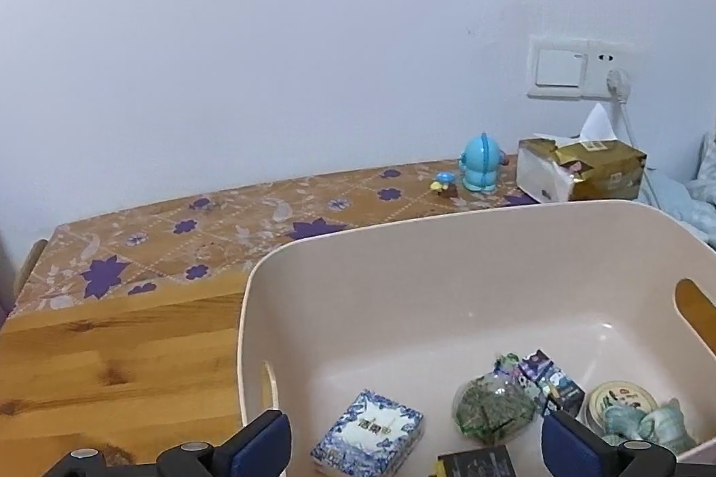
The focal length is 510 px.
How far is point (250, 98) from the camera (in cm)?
56.7
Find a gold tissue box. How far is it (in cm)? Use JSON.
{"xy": [582, 169], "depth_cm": 53.3}
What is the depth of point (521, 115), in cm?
67.1
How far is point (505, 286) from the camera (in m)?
0.376
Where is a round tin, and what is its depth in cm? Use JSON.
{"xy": [619, 395], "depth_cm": 33.5}
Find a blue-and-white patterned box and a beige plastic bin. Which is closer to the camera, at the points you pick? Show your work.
Blue-and-white patterned box: pixel (368, 442), depth: about 30.8 cm
Beige plastic bin: pixel (487, 241), depth: about 35.0 cm
Compare the depths: 30.8 < 35.0
Closer to the camera: blue-and-white patterned box
